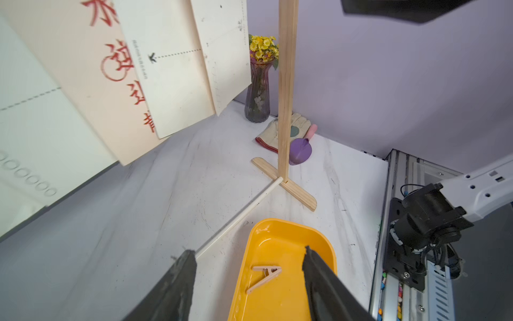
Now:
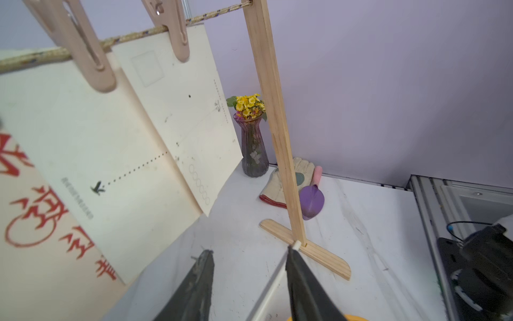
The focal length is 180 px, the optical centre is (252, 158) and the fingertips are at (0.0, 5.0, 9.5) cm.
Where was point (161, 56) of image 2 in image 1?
out of view
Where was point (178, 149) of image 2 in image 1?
[207, 49]
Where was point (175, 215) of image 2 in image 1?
[196, 104]
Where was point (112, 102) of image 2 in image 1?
out of view
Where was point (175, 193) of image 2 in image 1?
[198, 87]
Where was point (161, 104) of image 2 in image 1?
[202, 4]
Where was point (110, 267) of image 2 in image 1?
[152, 122]
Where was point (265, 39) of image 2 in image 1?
out of view
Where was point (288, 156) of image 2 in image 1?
[289, 96]
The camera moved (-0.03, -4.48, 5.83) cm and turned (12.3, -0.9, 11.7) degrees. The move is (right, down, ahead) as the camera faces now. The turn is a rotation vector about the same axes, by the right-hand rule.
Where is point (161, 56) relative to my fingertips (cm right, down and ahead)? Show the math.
Match in image 1: out of view, so can't triangulate
Estimated depth ≈ 13.0 cm
Right of the camera ≈ -6.6 cm
Down from the camera ≈ -6.9 cm
From the fingertips = (right, down, depth) - fingertips = (-6.6, -6.9, 13.0) - (0.0, 5.0, 9.5) = (-6.6, -11.9, 3.5) cm
Between the fingers? no
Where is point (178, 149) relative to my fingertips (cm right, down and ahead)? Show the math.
Match in image 1: (207, 49)
Lens distortion: small, but non-square pixels can throw off triangulation
Estimated depth ≈ 14.7 cm
Right of the camera = (x - centre x) * depth / focal length = (178 - 252) * 14.7 / 180 = -6.0 cm
Down from the camera = (y - centre y) * depth / focal length = (149 - 158) * 14.7 / 180 = -0.7 cm
From the fingertips = (right, down, depth) - fingertips = (-6.0, -0.7, 14.7) - (0.0, 5.0, 9.5) = (-6.0, -5.7, 5.2) cm
Between the fingers? no
